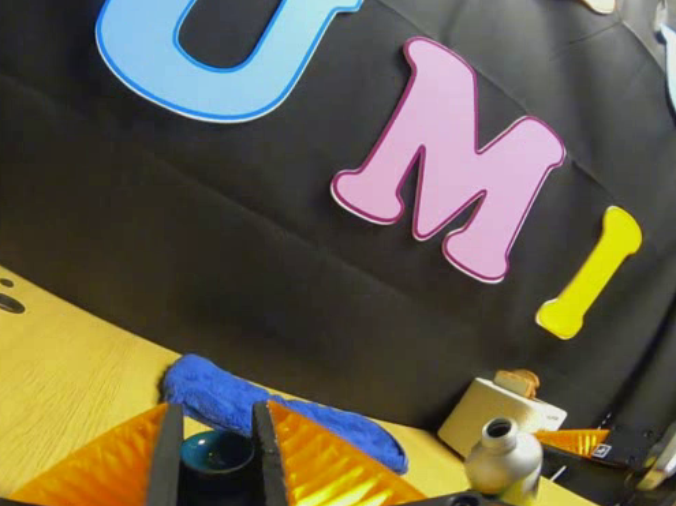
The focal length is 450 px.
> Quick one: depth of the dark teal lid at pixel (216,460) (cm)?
Roughly 11.5 centimetres
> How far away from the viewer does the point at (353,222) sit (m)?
Roughly 0.601 metres
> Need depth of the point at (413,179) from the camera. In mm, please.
Roughly 609 millimetres
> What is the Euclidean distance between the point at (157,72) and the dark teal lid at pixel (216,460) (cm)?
Roughly 53.0 centimetres
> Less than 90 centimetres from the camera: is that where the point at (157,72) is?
Yes
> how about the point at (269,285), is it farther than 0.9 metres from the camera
No
